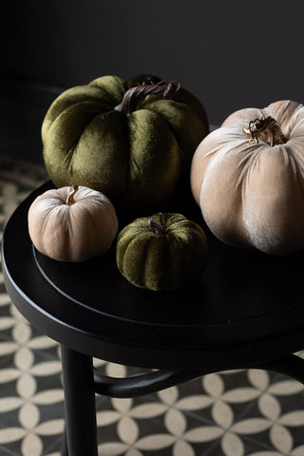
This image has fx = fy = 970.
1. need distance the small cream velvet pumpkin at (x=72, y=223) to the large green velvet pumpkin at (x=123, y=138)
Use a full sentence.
Going straight from the small cream velvet pumpkin at (x=72, y=223) to the large green velvet pumpkin at (x=123, y=138) covers 5.1 in.
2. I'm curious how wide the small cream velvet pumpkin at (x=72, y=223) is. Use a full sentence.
The real-world width of the small cream velvet pumpkin at (x=72, y=223) is close to 3.8 in.
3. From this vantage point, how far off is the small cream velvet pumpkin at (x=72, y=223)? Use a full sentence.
In camera coordinates, the small cream velvet pumpkin at (x=72, y=223) has a depth of 41.5 in.
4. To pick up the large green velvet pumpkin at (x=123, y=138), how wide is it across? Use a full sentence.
The estimated width of the large green velvet pumpkin at (x=123, y=138) is 7.5 in.
